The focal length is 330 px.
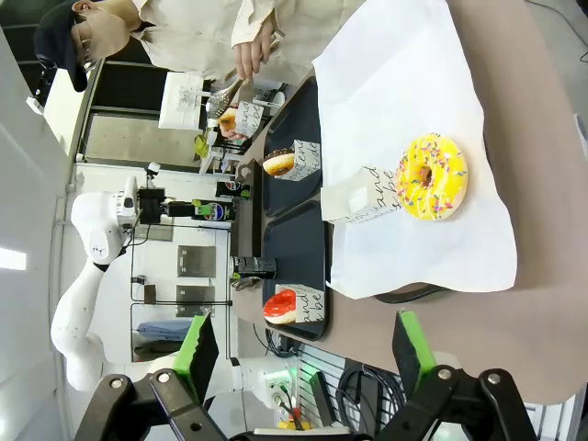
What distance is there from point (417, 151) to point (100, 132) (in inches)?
186.65

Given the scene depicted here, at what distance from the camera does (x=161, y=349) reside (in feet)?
12.730

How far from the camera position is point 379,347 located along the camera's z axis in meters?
0.435

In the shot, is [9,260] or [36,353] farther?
[36,353]

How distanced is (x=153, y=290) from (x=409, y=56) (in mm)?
4330

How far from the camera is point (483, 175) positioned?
270 mm

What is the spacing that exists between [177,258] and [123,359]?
1.570m

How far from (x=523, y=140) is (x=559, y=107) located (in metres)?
0.052

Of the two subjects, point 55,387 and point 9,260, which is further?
point 55,387

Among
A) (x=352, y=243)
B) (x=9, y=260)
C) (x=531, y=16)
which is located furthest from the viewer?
(x=9, y=260)

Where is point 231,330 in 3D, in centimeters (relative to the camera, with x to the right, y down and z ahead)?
(-87.3, 143.8, 443.4)

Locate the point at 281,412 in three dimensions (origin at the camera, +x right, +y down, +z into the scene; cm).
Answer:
(-4.4, 63.3, 101.2)

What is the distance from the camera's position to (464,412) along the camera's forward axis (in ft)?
0.278

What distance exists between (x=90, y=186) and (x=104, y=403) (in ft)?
15.238

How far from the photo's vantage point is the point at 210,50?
0.713m

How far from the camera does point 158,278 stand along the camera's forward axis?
4.113 metres

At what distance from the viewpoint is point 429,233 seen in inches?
14.08

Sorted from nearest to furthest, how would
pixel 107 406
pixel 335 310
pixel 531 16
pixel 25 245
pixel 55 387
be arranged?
pixel 107 406
pixel 531 16
pixel 335 310
pixel 25 245
pixel 55 387

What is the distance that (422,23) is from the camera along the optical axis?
0.344 metres

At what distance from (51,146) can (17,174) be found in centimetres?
77.6

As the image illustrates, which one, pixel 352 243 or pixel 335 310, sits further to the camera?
pixel 335 310

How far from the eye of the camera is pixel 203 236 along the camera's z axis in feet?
14.477

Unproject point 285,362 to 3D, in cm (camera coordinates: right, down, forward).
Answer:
(-3.1, 44.4, 103.2)
